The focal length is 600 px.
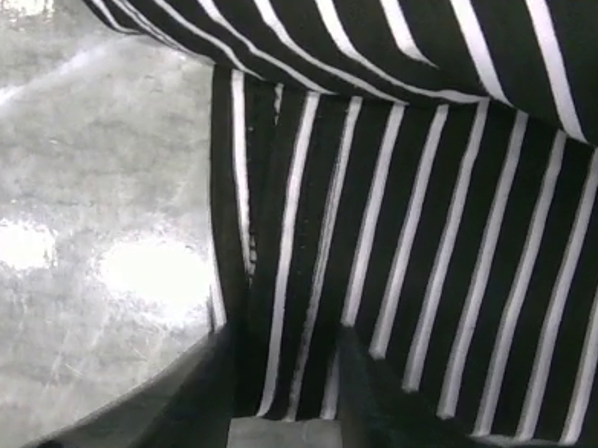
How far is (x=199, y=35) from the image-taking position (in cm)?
12.9

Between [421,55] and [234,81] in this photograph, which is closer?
[421,55]

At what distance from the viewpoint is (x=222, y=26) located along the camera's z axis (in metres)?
0.123

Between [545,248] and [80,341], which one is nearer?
[545,248]

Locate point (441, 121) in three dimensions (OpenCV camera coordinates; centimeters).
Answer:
(3.1, -2.2, 13.3)

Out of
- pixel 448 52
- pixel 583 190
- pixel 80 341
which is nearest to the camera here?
pixel 448 52

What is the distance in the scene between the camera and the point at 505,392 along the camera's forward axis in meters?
0.138

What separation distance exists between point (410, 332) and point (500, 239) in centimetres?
3.0

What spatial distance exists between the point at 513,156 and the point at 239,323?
0.244 feet

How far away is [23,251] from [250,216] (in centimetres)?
5.9

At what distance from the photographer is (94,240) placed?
15.0 centimetres

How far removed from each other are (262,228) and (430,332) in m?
0.046

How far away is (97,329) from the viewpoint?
0.154m

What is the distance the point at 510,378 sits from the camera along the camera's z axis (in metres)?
0.137

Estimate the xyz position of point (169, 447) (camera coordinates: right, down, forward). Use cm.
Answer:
(-1.7, 2.9, 7.7)

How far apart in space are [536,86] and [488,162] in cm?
2.6

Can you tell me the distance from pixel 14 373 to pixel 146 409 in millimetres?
86

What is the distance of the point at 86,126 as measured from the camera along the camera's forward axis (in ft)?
0.476

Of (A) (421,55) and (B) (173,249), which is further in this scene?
(B) (173,249)

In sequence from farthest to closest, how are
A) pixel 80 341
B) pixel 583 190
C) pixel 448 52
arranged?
pixel 80 341 → pixel 583 190 → pixel 448 52

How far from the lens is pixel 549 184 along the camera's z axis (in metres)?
0.131

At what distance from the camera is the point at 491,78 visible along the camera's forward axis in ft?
0.362

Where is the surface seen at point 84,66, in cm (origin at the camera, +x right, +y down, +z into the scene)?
(-5.0, -3.6, 14.3)
